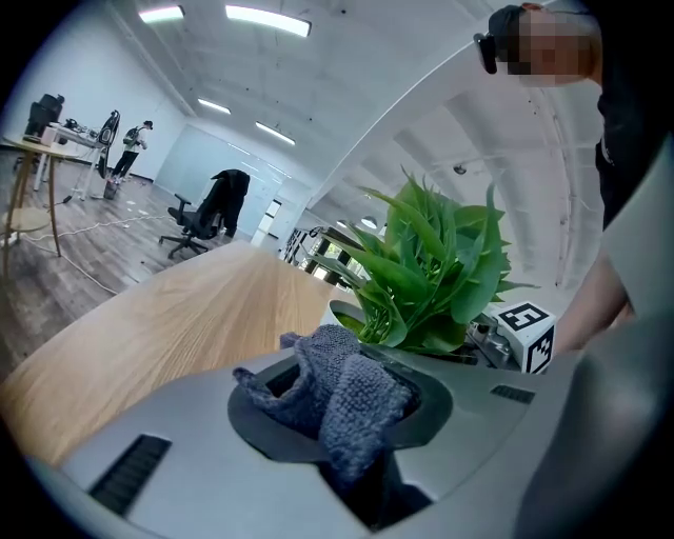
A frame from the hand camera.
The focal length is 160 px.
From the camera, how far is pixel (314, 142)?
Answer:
~388.9 centimetres.
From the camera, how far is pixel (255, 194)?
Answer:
~439.1 centimetres.
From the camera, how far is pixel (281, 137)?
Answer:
~322.1 centimetres.
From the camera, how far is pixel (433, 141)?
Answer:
~228.1 centimetres.
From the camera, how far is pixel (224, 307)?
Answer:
~21.4 centimetres.
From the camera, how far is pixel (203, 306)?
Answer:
~18.5 centimetres.
